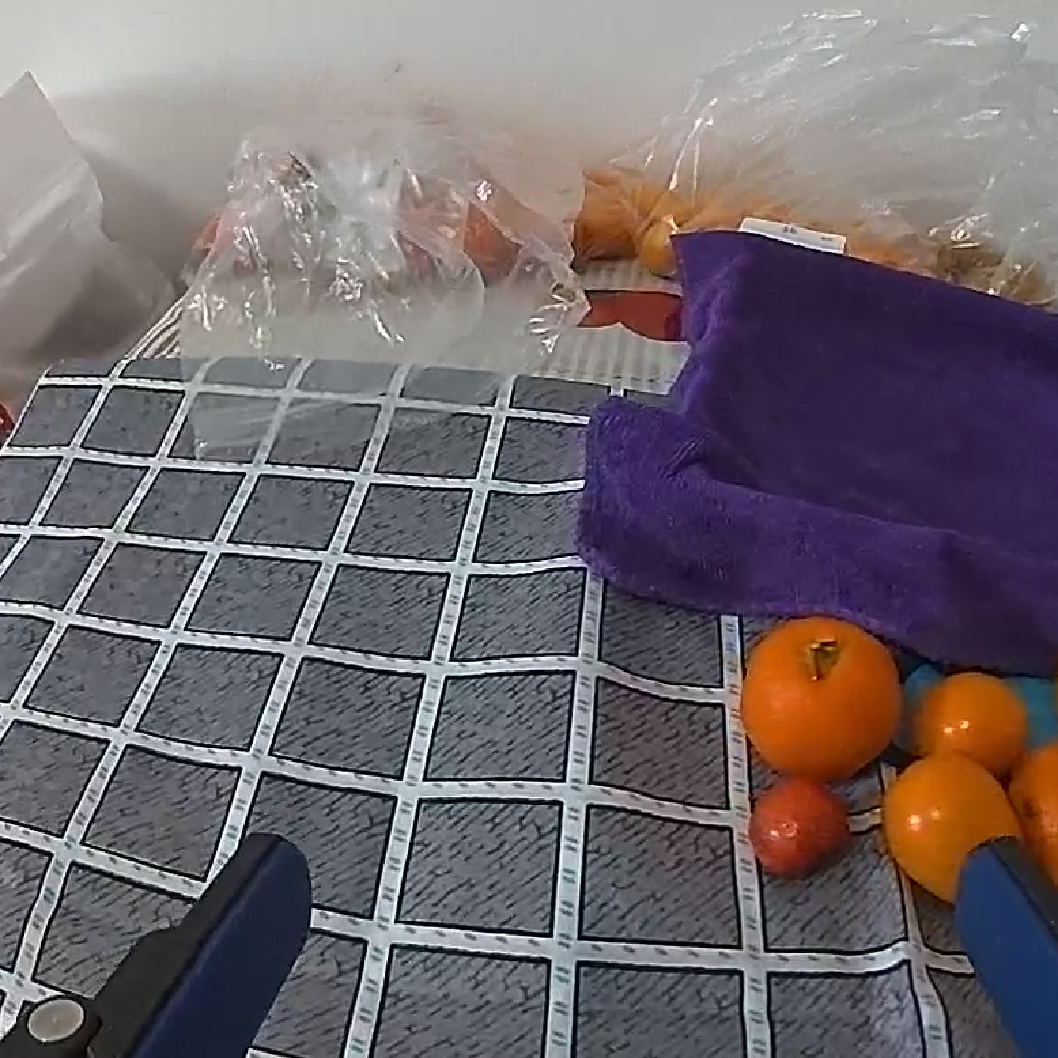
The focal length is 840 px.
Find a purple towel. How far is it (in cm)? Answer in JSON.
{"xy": [989, 471], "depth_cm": 31.3}
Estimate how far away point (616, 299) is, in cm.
39.9
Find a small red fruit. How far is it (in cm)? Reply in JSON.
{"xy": [798, 827], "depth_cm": 18.7}
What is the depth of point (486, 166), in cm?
36.4
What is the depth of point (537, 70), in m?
0.43
